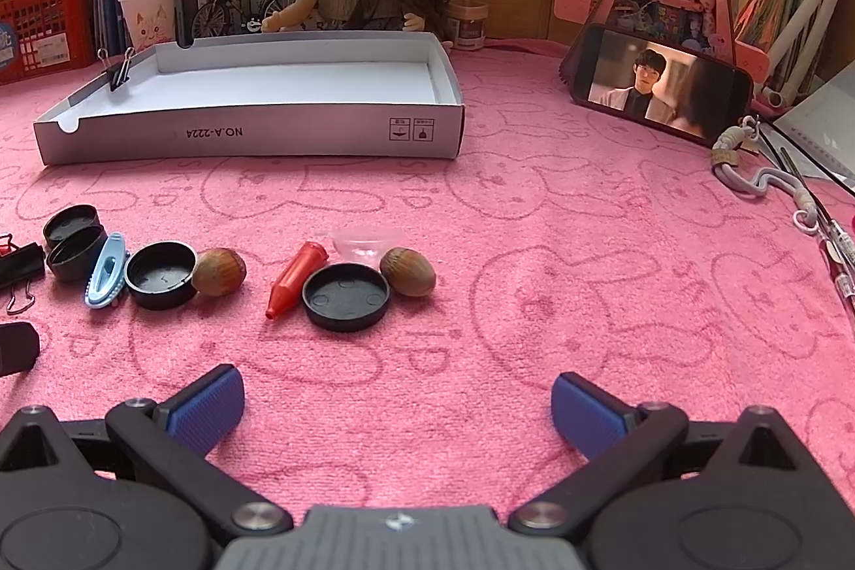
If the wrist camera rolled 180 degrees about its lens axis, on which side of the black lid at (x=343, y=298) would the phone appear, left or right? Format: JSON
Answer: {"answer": "left"}
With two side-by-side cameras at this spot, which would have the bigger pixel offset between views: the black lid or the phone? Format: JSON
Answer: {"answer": "the black lid"}
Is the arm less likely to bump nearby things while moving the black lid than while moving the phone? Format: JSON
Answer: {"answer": "yes"}
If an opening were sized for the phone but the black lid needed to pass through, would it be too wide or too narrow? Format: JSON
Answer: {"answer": "too wide"}
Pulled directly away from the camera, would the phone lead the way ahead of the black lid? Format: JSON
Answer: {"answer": "yes"}
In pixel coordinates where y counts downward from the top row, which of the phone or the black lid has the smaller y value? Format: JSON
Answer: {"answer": "the phone"}
